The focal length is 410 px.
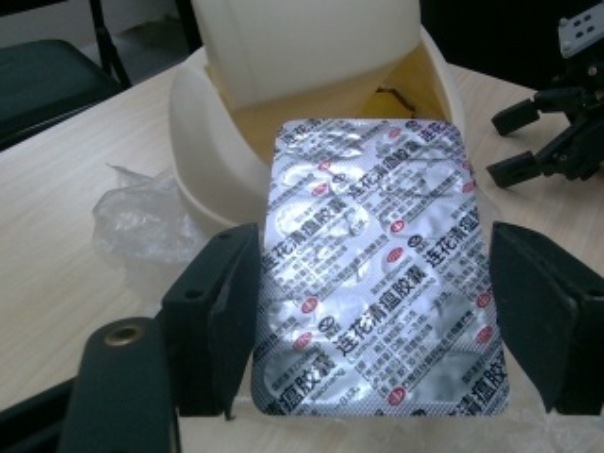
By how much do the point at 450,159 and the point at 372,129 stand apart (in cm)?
2.5

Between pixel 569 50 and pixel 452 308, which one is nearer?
pixel 452 308

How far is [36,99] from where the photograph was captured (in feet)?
2.94

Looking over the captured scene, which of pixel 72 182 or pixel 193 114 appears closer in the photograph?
pixel 193 114

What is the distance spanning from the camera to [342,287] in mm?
93

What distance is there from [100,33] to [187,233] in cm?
94.4

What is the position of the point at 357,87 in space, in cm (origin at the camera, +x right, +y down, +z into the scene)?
(2.3, -5.6, 16.3)

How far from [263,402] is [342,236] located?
1.60 inches

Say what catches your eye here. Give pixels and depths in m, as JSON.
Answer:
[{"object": "pack", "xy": [374, 263], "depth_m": 0.095}]

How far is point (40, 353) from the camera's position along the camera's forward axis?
275 mm

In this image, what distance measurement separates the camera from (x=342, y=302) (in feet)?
0.30

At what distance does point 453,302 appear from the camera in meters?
0.09

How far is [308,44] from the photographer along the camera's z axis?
137 mm

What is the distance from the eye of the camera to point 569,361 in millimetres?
65

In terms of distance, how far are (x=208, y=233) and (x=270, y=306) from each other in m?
0.08

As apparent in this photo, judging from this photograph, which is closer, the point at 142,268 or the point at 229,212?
the point at 229,212

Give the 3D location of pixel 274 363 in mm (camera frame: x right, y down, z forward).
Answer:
(-6, 29, 88)

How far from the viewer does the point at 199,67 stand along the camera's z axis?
151 millimetres
